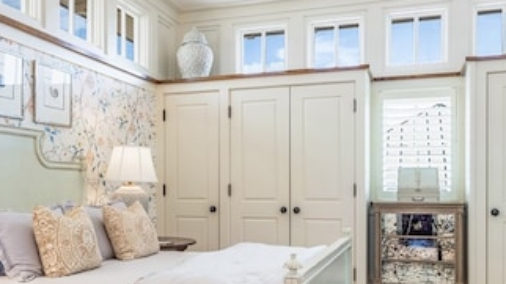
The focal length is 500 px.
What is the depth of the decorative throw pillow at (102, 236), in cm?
308.8
